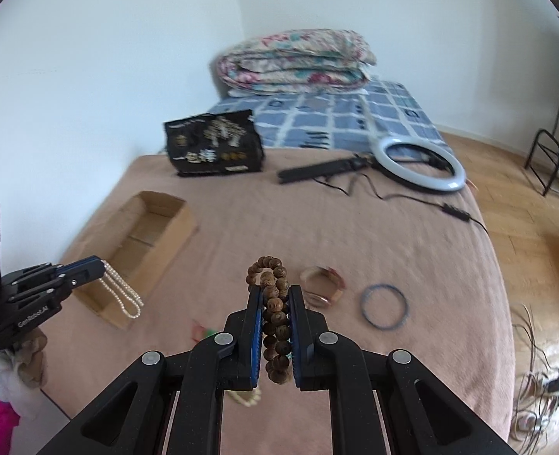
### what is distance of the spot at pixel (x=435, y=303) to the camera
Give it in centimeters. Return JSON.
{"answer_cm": 28.1}

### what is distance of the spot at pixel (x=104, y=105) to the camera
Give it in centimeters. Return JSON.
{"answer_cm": 50.1}

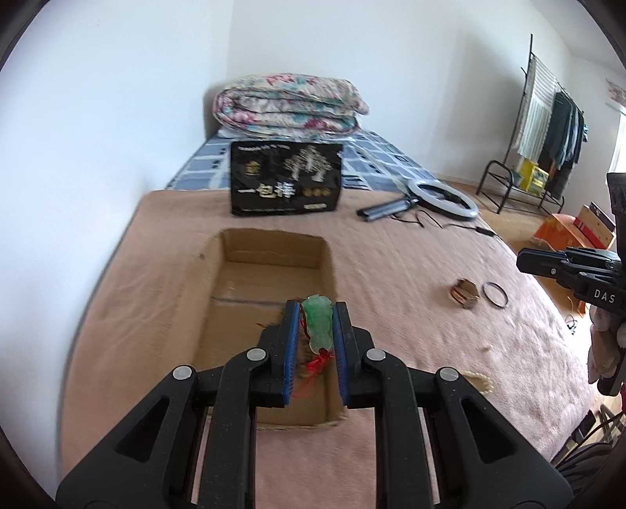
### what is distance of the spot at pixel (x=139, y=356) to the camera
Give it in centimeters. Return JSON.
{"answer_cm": 21.6}

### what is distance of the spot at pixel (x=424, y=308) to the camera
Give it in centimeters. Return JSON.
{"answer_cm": 34.2}

